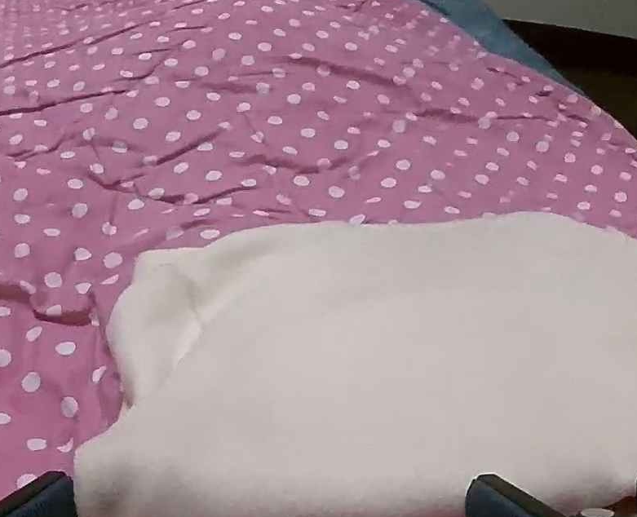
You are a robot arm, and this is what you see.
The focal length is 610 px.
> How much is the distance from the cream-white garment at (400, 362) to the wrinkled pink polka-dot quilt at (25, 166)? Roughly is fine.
290 millimeters
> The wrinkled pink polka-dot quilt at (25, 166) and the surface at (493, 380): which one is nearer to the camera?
the surface at (493, 380)
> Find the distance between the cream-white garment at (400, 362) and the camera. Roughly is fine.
193 millimeters
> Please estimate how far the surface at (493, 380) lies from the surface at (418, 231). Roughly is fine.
104 millimeters
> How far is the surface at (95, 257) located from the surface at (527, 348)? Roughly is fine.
231 millimeters
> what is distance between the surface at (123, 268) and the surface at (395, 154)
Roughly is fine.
202 millimeters
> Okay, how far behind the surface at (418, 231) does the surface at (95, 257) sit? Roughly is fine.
44 millimeters
